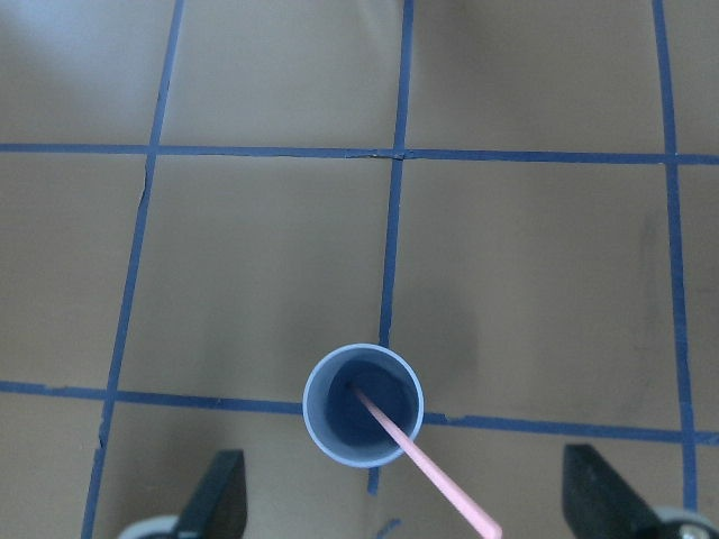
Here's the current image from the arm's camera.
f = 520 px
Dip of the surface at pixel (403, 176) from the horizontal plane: 0°
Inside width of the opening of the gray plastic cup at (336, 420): 7.2 centimetres
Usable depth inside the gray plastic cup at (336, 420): 10.4 centimetres
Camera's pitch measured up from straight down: 14°
